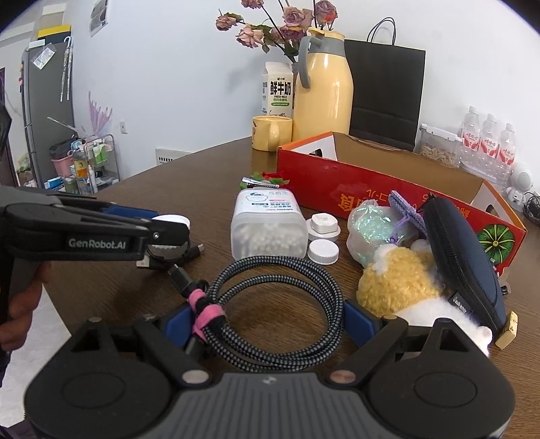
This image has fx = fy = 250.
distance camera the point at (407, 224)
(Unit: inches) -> 7 inches.
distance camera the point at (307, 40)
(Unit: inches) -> 15 inches.
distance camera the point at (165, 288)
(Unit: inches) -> 8 inches.
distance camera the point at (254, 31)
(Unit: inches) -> 19 inches.
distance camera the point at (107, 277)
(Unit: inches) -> 8 inches.
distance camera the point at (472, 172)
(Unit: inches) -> 18 inches.
